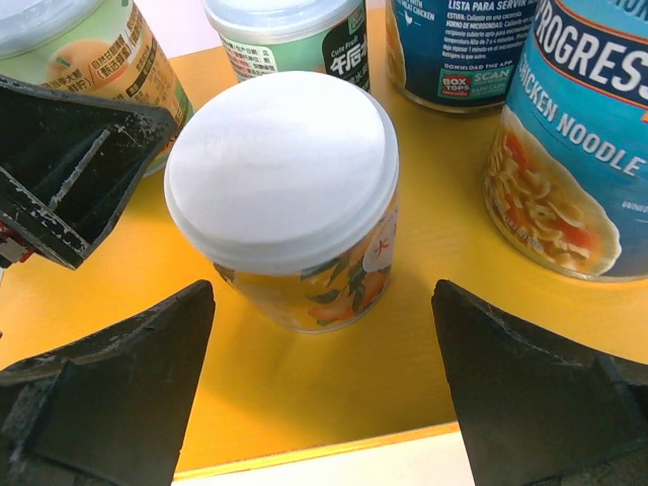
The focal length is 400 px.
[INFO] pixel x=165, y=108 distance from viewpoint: 184 millimeters
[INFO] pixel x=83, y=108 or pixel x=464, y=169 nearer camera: pixel x=83, y=108
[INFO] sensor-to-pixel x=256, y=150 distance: 109 millimeters
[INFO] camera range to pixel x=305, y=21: 144 millimeters
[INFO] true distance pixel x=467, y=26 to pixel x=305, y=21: 66 millimeters
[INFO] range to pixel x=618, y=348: 142 millimeters
